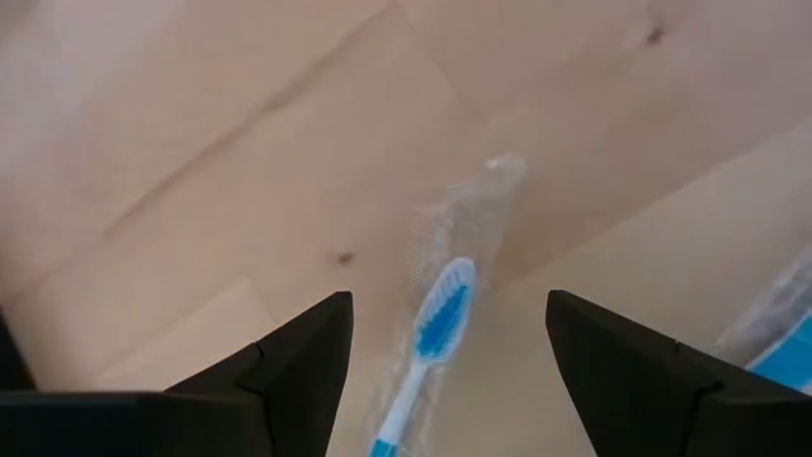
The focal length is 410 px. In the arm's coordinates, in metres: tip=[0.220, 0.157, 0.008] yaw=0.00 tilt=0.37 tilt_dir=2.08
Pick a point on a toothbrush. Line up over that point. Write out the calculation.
Toothbrush: pixel (440, 321)
Where the gripper would land: (454, 291)
Offset right in the picture ≈ -0.004 m
Offset up in the picture ≈ -0.010 m
Picture right, in the arm's axes = (cos(yaw), sin(yaw)) = (cos(0.00), sin(0.00)) = (1.000, 0.000)
Picture up, in the arm's axes = (-sin(yaw), cos(yaw)) = (0.000, 1.000)
Move = offset right · picture right + offset up · picture up = -0.004 · (1.000, 0.000) + (-0.010) · (0.000, 1.000) = (-0.004, -0.010) m
New position = tip + move = (0.220, 0.157) + (-0.004, -0.010) = (0.216, 0.147) m
Distance to move = √((-0.004)² + (-0.010)²) = 0.011 m
Lined up before the move (within 0.02 m)? 0.011 < 0.02, so yes
